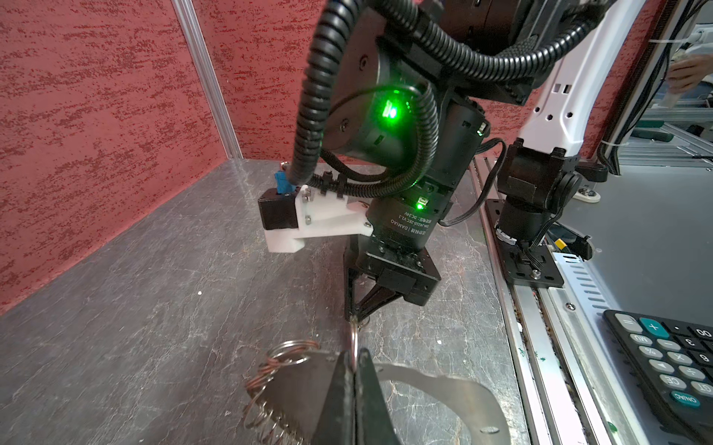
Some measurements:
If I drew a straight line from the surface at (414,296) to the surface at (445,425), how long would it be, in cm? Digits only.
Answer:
13.6
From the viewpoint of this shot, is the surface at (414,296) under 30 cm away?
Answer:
Yes
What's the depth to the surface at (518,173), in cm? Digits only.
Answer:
33.5
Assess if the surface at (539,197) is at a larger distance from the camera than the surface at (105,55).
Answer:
No
